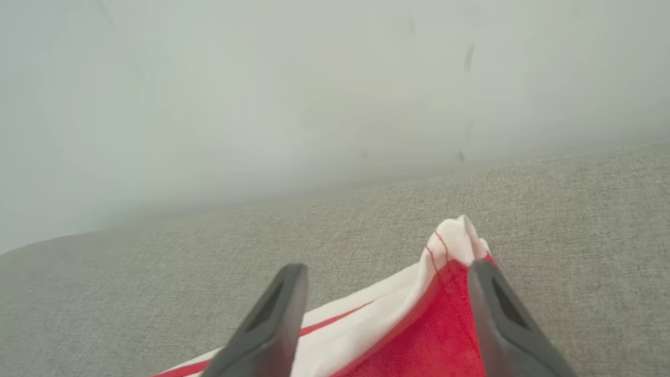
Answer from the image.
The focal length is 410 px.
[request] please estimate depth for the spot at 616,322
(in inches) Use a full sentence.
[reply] The estimated depth of the spot at 616,322 from the camera is 4.5 inches.
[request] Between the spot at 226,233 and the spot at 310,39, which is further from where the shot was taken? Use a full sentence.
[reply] Given the spot at 310,39 and the spot at 226,233, the farther one from the lens is the spot at 310,39.
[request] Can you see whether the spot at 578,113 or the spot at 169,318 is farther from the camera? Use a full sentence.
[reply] Comparing the spot at 578,113 with the spot at 169,318, the object at greater depth is the spot at 578,113.
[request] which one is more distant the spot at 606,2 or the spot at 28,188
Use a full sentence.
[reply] For the spot at 606,2 versus the spot at 28,188, the deeper object is the spot at 28,188.
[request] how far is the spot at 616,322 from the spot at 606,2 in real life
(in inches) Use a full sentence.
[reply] In the real scene, the spot at 606,2 and the spot at 616,322 are separated by 9.6 inches, point to point.
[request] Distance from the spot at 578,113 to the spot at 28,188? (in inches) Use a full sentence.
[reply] The spot at 578,113 lies at a distance from the spot at 28,188 of about 27.2 inches.
